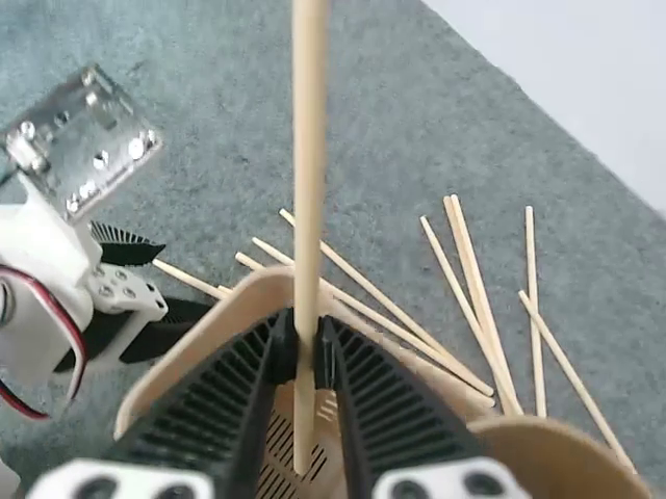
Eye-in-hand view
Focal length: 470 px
Compare pixel (480, 62) with pixel (636, 51): which one is closer to the camera? pixel (636, 51)
What is the depth value of pixel (277, 234) in mm? Roughly is fine. 354 mm
Guess how far pixel (359, 127) is from the lens. Give it in mm. Roughly is fine. 430 mm
Distance of pixel (534, 86) from camera < 1200 mm? (yes/no) yes
From this vantage point, how far off is pixel (621, 181) in mm? Roughly is fine. 441 mm
How far does the camera sit from pixel (148, 42) in mm? Roughly is fine. 451 mm
Kindly provide the distance between pixel (534, 86) and pixel (621, 181). Give it in mm. Roughly is fine. 140 mm
